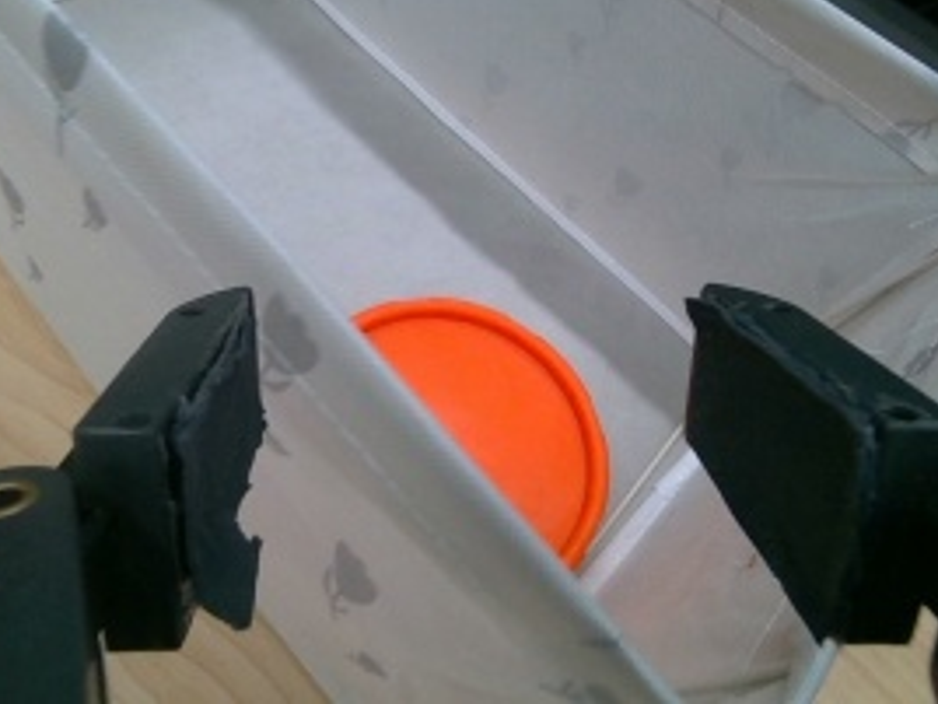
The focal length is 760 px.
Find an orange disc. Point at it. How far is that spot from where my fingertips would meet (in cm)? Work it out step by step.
Where the fingertips would meet: pixel (472, 327), depth ≈ 11.2 cm
Orange disc: pixel (551, 450), depth ≈ 33.6 cm
Ahead = object depth − fingertip depth = 33.6 − 11.2 = 22.4 cm
Right of the fingertips ≈ 5.3 cm
Down from the fingertips ≈ 6.7 cm
Distance = √(ahead² + right² + down²) = √(22.4² + 5.3² + 6.7²) = 24.0 cm
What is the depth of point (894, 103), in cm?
31.0
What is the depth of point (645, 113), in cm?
39.6
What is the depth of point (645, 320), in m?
0.431
